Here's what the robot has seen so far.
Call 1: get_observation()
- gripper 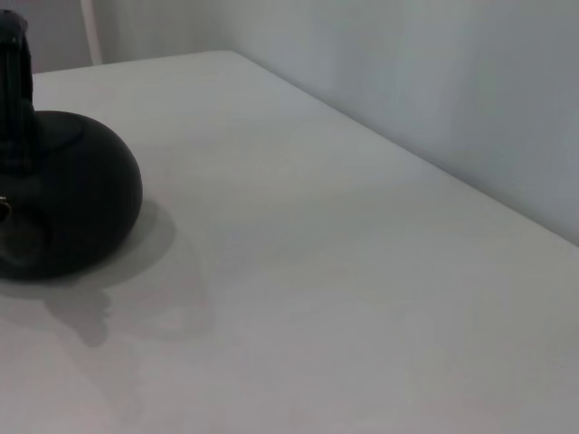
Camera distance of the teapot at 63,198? about 317 mm
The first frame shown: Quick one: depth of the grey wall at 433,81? about 453 mm
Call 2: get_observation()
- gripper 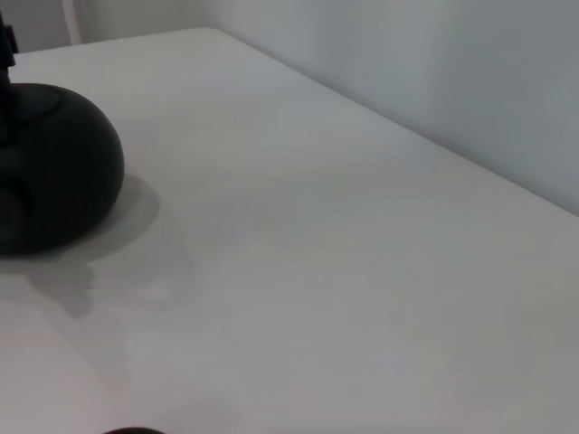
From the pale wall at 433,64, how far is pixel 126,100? about 296 mm
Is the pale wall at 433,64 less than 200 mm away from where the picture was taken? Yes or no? no
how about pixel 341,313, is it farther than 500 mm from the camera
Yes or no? no
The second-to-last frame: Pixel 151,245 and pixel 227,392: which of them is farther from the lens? pixel 151,245
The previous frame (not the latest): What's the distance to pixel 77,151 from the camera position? about 332 mm
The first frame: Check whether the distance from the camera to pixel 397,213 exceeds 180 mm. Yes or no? yes
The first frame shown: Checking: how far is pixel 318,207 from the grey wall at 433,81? about 145 mm
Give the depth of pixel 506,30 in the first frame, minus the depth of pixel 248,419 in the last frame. 138 mm
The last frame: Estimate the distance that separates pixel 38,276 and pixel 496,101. about 331 mm
